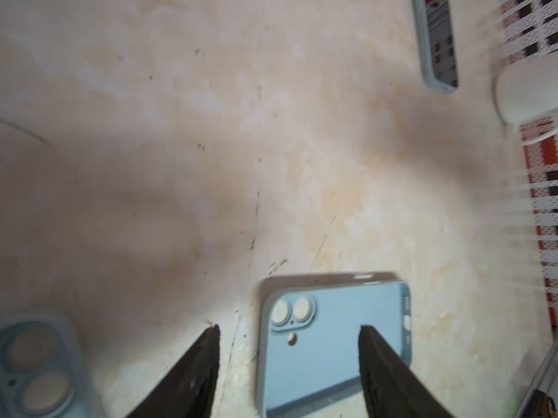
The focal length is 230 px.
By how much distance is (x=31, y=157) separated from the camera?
4.17 inches

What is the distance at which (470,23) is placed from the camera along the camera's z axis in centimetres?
37.2

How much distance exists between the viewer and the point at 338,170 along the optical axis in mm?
192

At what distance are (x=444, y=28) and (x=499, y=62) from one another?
0.256 meters

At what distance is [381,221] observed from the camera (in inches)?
8.43

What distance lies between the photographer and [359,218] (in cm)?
20.1

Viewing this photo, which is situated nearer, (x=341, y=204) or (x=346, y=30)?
(x=341, y=204)

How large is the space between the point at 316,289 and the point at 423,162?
0.641 feet

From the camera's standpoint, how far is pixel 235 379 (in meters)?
0.139

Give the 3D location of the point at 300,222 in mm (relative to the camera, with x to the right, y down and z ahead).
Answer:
(16, 9, 170)

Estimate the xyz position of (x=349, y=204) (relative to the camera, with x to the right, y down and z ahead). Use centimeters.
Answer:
(6.0, -0.3, 19.6)

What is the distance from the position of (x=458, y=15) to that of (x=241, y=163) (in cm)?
44.3

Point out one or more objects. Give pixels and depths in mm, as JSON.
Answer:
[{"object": "case", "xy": [334, 347], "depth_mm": 176}]

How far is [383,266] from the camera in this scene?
0.212m

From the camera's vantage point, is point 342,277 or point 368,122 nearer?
point 342,277

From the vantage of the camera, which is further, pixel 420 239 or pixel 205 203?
pixel 420 239

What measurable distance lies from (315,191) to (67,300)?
0.148 meters

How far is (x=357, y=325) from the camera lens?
0.189 metres
